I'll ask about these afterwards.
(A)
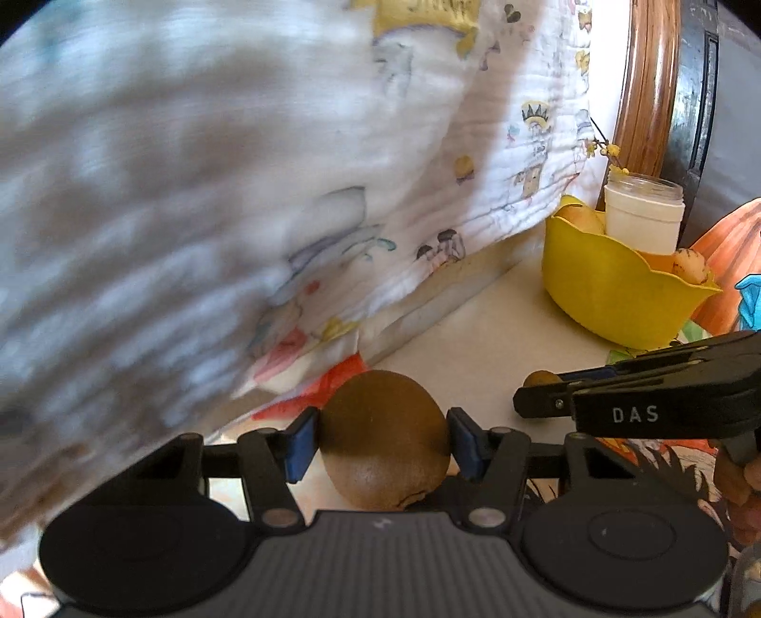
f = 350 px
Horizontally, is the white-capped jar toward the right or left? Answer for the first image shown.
Right

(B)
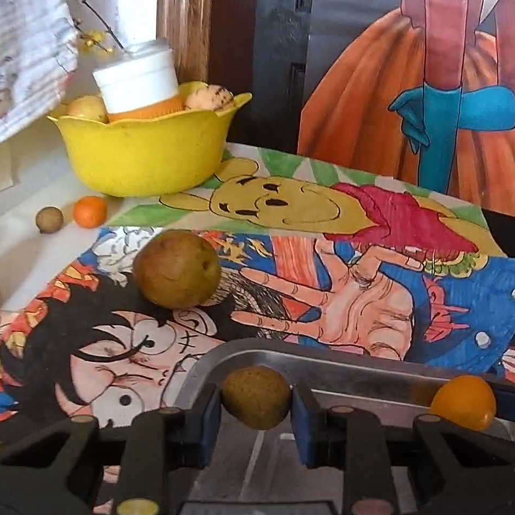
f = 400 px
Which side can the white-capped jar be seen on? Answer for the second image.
Left

